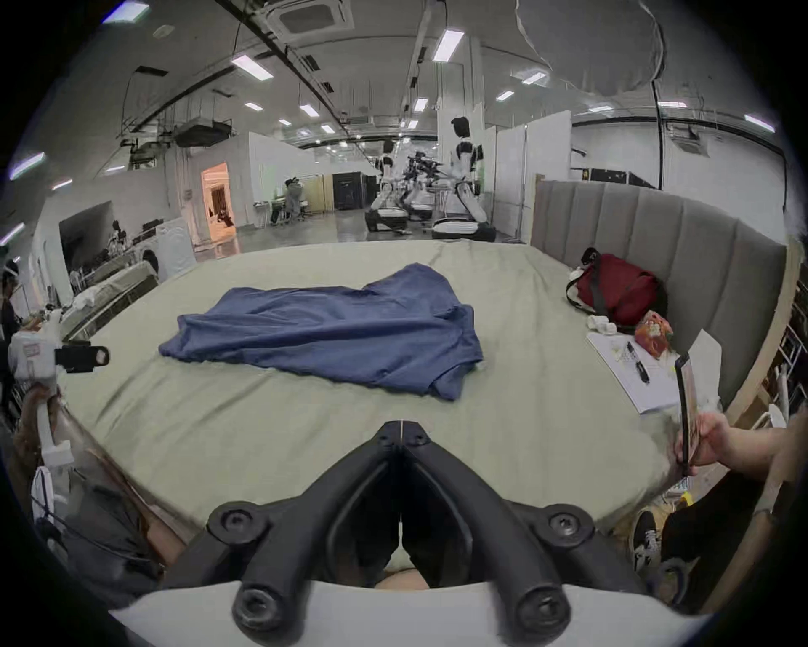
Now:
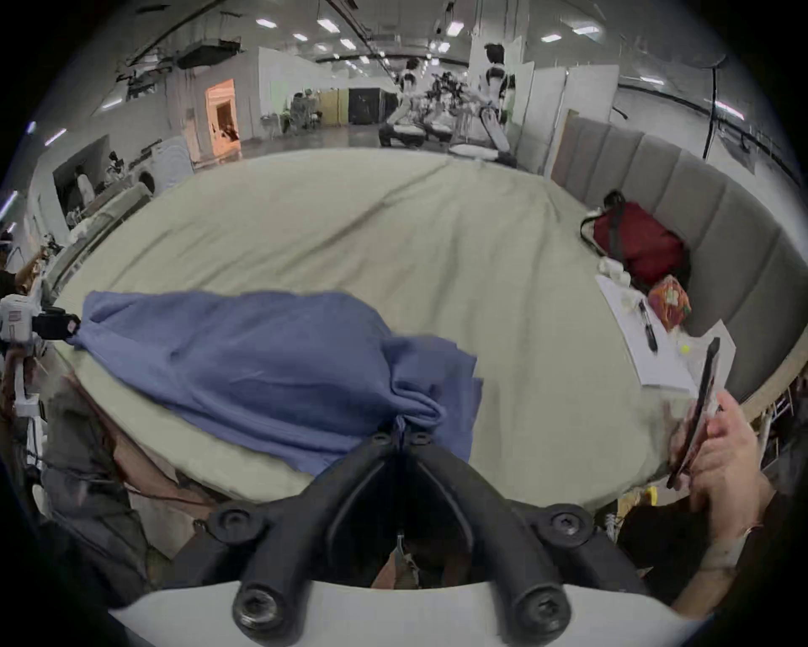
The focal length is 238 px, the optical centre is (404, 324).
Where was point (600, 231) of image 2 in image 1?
[584, 290]
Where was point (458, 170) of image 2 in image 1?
[450, 255]
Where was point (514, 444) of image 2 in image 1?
[548, 480]
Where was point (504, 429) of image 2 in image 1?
[539, 471]
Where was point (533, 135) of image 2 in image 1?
[505, 199]
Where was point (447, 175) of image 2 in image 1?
[441, 262]
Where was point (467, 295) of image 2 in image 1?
[489, 378]
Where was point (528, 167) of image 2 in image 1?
[506, 232]
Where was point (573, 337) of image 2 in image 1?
[576, 391]
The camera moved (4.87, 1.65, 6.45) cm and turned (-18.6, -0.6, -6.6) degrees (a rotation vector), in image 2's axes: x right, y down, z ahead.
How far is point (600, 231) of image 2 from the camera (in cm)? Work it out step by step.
Same point in image 1: (584, 290)
Lens distortion: too large to triangulate
Estimated depth ≈ 39.9 cm
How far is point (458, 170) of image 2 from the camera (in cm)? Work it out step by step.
Same point in image 1: (450, 255)
Lens distortion: too large to triangulate
Estimated depth ≈ 64.4 cm
